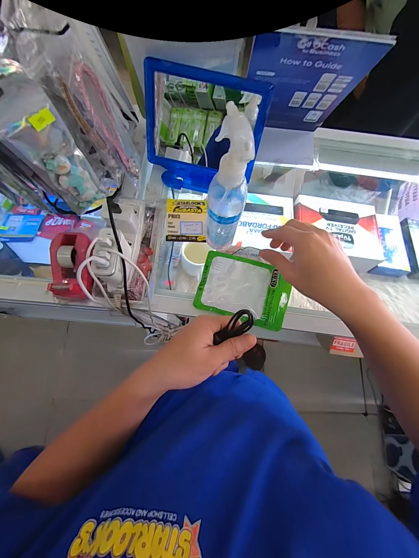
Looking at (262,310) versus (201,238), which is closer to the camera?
(262,310)

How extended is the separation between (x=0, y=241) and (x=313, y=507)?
85.0 centimetres

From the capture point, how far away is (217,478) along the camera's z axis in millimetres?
202

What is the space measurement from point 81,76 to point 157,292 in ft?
0.890

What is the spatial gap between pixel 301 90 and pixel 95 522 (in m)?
0.539

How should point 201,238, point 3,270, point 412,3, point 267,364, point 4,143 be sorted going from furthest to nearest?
point 267,364, point 3,270, point 412,3, point 201,238, point 4,143

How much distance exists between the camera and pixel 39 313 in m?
1.136

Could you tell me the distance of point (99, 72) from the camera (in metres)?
0.286

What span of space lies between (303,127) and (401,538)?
0.552m

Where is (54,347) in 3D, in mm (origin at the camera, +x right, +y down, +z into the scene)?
(-935, 413, 1388)

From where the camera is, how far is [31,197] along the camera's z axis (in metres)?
0.306

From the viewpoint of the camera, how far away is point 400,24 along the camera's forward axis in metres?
0.500

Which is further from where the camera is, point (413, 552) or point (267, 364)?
point (267, 364)

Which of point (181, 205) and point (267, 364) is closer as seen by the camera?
point (181, 205)

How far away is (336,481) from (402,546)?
2.21 inches

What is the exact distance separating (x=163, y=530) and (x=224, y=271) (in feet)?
0.962

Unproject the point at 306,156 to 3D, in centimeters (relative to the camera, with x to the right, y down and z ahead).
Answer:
(19.1, -24.0, 45.1)

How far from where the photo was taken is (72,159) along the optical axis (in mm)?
276

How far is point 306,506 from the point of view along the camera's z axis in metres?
0.185

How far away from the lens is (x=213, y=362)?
26.1cm

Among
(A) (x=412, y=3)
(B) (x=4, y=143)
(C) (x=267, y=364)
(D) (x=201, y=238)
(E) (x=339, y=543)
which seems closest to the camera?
(E) (x=339, y=543)

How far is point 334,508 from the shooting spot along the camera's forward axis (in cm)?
18.6

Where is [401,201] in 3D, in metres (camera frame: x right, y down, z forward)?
(1.265, -0.509, 1.516)
